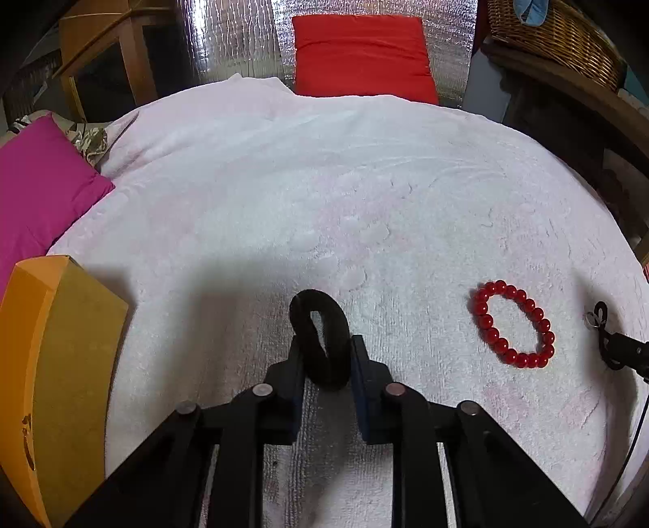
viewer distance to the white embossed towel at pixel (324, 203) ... 19.3 cm
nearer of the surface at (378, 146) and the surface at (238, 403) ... the surface at (238, 403)
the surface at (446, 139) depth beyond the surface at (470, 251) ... 12.6 cm
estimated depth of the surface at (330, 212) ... 18.7 cm
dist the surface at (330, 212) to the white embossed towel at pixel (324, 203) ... 1.2 cm
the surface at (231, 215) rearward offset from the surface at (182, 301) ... 4.6 cm
